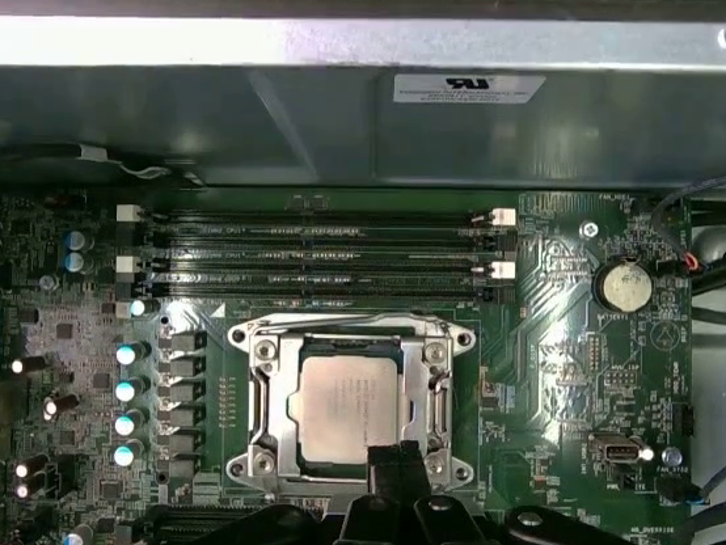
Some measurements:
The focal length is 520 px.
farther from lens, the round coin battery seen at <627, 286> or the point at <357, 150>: the round coin battery seen at <627, 286>
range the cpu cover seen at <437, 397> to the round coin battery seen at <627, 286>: 90 mm
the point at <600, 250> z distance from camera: 217 mm
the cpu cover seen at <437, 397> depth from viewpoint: 211 mm
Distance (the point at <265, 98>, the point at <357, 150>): 49 mm
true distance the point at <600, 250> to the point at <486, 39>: 171 mm
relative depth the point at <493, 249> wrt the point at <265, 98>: 89 mm
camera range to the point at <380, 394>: 210 mm
